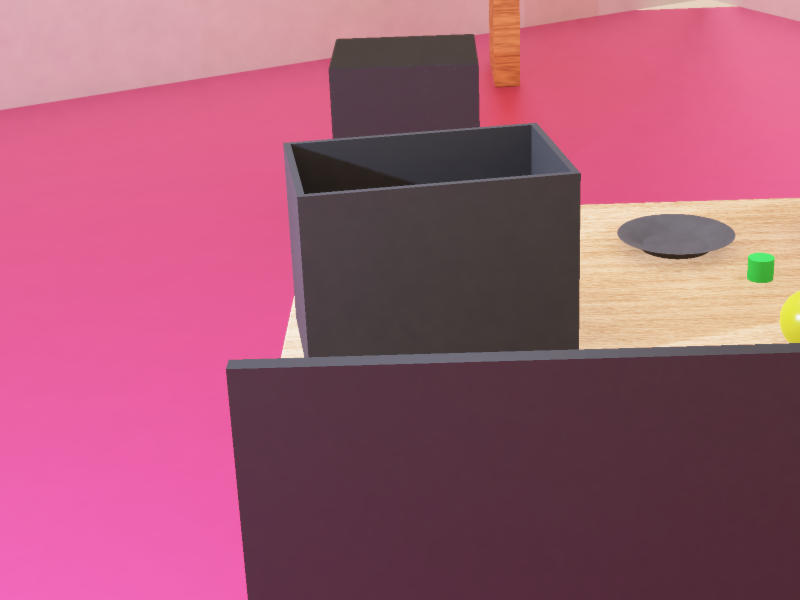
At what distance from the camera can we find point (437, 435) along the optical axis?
131.6 centimetres

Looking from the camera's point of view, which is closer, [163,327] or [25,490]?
[25,490]

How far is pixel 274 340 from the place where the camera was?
315.5cm

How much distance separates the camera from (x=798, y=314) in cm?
157.1

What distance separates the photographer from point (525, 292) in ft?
5.120

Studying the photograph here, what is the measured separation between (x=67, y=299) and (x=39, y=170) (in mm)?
1083

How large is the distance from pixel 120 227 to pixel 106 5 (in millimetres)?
1529

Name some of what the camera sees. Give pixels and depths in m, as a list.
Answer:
- cylinder [760,267]: 1.782 m

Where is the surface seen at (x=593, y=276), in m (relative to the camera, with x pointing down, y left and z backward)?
(-0.030, -0.246, -1.832)

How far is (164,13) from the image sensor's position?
5222mm

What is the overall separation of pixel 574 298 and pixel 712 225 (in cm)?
44.8

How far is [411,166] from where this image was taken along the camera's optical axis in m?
1.689

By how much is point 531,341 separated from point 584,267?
305 millimetres

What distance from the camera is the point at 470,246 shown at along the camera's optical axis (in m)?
1.530

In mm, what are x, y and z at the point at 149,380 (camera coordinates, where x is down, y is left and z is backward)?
(168, 521, -2994)

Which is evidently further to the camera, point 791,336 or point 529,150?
point 529,150

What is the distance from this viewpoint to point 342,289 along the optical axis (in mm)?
1528

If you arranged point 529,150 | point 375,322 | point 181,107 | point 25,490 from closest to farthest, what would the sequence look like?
point 375,322, point 529,150, point 25,490, point 181,107
